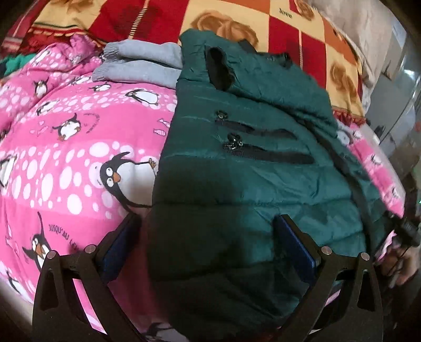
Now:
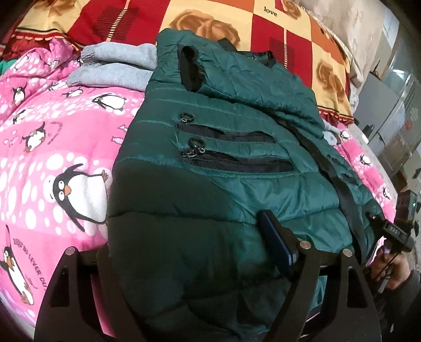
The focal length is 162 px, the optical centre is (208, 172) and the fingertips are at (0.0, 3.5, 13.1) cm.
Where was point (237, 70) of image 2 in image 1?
[259, 72]
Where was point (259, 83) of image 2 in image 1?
[280, 84]
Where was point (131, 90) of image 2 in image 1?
[161, 86]
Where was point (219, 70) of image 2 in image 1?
[245, 71]
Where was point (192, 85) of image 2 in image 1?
[221, 85]
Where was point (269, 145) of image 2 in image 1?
[292, 141]
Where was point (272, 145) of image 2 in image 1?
[294, 141]
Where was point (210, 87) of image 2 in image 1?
[239, 87]
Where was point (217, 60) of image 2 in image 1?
[242, 61]
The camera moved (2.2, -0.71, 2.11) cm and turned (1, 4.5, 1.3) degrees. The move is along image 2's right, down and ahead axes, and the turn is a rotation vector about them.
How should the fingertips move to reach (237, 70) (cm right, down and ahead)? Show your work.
Same point in image 1: (259, 72)
Lens distortion: too large to triangulate
Depth by eye: about 23.8 cm
Right of the camera: about 5.0 cm
Down from the camera: about -17.7 cm
From the fingertips = (right, down, depth) - fingertips = (5.0, -17.7, 23.8) - (0.0, 3.5, 13.1) = (5.0, -21.2, 10.7) cm
Would closing now pinch that exact spot? no
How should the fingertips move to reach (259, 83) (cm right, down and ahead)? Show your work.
Same point in image 1: (280, 84)
Lens distortion: too large to triangulate
Depth by eye: about 24.6 cm
Right of the camera: about 9.1 cm
Down from the camera: about -15.8 cm
From the fingertips = (right, down, depth) - fingertips = (9.1, -15.8, 24.6) - (0.0, 3.5, 13.1) = (9.1, -19.3, 11.5) cm
Would closing now pinch that exact spot? no
